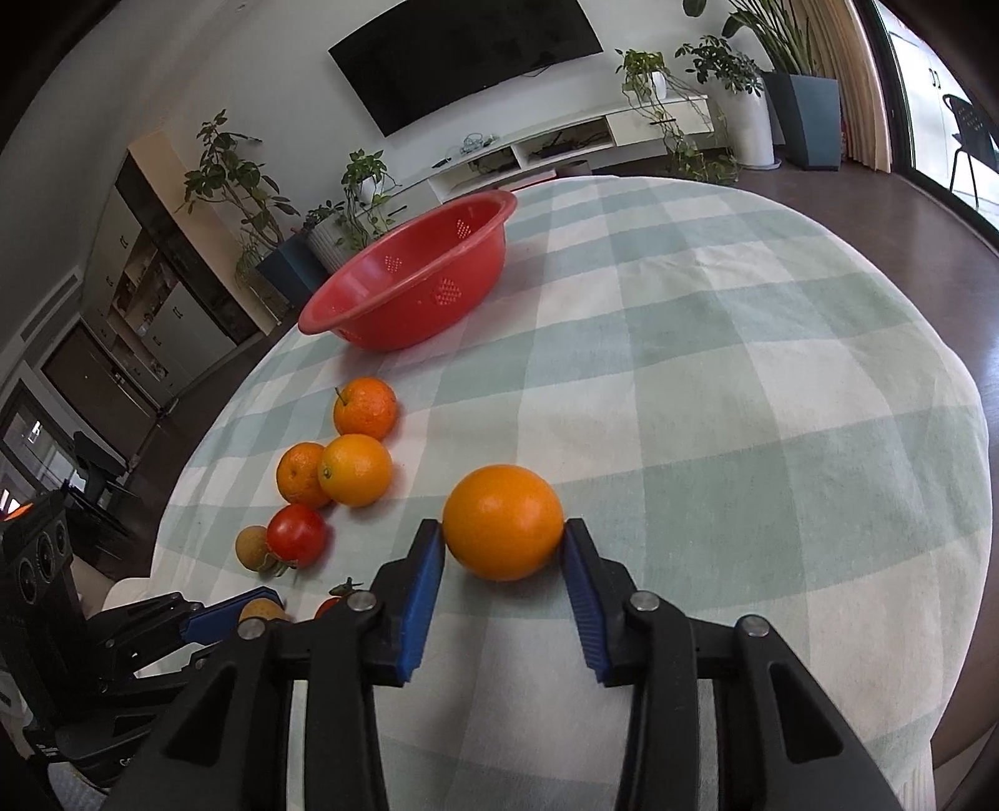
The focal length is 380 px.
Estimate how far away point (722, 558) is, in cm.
10.0
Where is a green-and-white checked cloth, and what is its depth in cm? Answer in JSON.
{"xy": [757, 429], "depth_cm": 11.8}
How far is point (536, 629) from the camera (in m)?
0.113
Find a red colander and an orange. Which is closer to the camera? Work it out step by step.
Red colander: at (414, 282), depth ~ 19.7 cm
Orange: at (501, 522), depth ~ 10.8 cm
Depths: 10.8 < 19.7
Closer: orange
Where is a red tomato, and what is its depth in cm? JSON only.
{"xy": [296, 530], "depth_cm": 16.2}
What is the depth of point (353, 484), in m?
0.163
